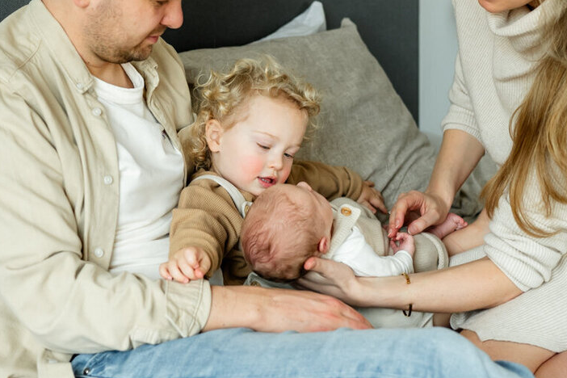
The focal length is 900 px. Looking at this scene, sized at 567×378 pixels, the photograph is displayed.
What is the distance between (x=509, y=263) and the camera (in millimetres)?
1631

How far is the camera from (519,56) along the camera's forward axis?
1686mm

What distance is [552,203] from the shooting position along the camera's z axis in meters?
1.56

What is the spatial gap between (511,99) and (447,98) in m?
1.79

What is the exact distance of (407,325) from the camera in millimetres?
1692

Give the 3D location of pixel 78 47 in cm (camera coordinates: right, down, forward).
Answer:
(-35, -24, 154)

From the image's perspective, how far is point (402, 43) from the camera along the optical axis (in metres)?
2.94

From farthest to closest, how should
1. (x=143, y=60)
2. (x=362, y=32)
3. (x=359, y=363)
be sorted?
(x=362, y=32) > (x=143, y=60) > (x=359, y=363)

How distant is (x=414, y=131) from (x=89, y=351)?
1.27 m

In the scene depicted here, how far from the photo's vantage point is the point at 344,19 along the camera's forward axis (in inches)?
98.9

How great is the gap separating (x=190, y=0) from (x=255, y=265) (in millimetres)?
911

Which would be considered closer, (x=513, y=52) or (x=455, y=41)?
(x=513, y=52)

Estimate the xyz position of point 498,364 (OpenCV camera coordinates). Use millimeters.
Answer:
(304, 248, 1279)

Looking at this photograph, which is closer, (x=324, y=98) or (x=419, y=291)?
(x=419, y=291)

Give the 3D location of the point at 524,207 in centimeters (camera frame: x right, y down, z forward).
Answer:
(43, 3, 159)

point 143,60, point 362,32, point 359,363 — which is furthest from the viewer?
point 362,32

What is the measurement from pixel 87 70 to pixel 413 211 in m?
0.80

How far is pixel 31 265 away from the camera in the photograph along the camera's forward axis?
137cm

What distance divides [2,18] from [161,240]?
0.64m

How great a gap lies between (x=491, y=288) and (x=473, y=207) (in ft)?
2.25

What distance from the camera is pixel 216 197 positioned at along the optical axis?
5.48ft

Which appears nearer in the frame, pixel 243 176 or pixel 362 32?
pixel 243 176

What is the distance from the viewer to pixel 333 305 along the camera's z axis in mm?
1520
